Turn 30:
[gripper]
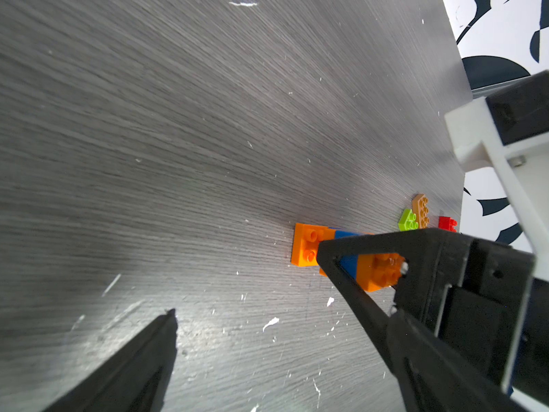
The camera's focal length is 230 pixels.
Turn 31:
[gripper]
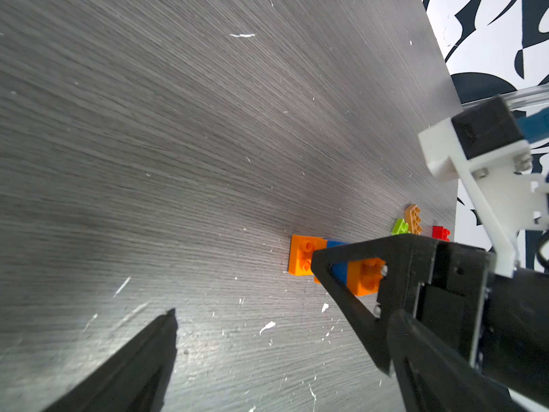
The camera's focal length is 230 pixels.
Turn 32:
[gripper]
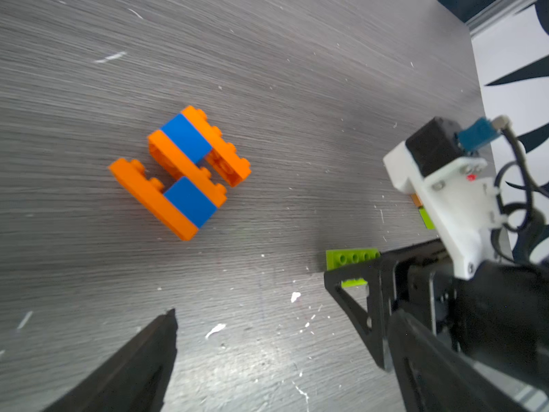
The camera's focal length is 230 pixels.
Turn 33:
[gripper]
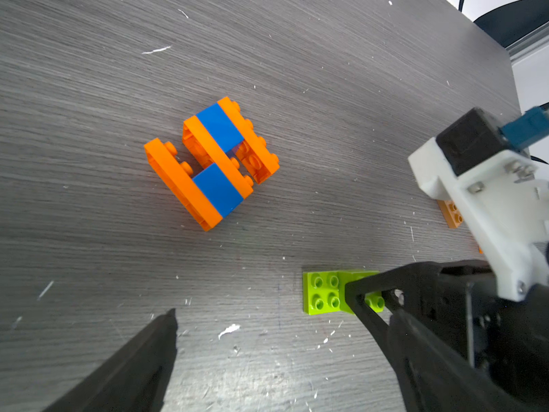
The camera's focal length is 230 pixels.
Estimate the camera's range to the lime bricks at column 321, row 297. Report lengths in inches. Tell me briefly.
Depth: 7.8 in.
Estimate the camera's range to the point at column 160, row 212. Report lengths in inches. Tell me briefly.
Maybe 6.6 in.
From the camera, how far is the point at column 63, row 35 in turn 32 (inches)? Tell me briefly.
About 6.5 in.
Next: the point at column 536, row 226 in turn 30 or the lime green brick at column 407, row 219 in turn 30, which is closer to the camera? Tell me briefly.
The point at column 536, row 226 in turn 30, I think.
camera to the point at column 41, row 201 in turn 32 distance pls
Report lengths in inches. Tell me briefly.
The depth is 5.8 in.
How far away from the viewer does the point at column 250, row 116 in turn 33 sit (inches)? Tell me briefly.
Looks like 8.3 in.
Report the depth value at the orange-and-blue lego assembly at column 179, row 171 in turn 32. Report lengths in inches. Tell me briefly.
I'd say 6.4 in.
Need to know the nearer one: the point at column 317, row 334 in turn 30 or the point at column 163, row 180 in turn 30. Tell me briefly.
The point at column 163, row 180 in turn 30, by the look of it.
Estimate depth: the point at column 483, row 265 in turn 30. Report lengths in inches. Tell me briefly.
Roughly 3.5 in from the viewpoint.
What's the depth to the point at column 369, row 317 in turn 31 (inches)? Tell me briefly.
It's roughly 5.2 in from the lens.
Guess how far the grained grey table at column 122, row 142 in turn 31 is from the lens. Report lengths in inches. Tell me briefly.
It's roughly 4.9 in from the lens.
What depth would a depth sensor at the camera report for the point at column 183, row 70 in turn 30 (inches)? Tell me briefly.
About 5.1 in from the camera.
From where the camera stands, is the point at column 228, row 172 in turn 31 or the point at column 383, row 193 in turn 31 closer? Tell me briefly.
That's the point at column 228, row 172 in turn 31.
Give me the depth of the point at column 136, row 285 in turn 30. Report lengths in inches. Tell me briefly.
4.8 in, roughly.
